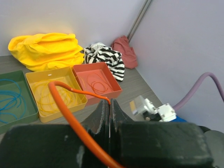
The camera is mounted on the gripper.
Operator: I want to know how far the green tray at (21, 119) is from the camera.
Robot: Roughly 435mm
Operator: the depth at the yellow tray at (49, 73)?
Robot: Roughly 589mm
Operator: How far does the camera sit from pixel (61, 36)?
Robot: Roughly 622mm
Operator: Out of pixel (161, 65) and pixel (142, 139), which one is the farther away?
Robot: Pixel (161, 65)
